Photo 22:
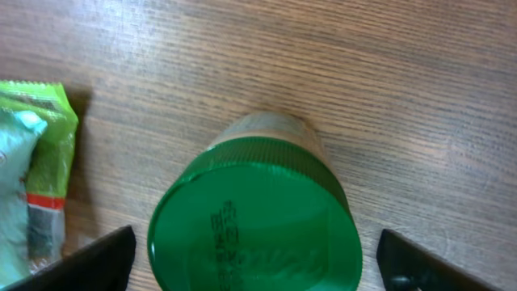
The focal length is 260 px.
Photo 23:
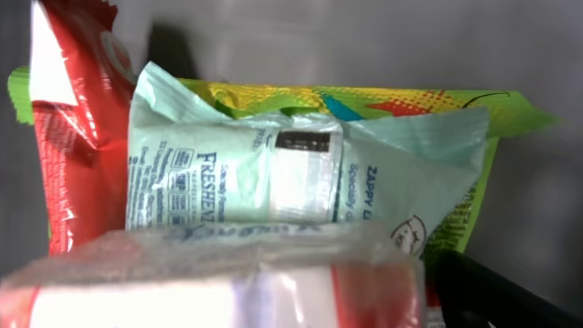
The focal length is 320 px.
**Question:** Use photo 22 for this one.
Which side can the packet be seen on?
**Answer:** Left.

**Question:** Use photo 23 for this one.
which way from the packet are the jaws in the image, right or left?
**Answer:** Right.

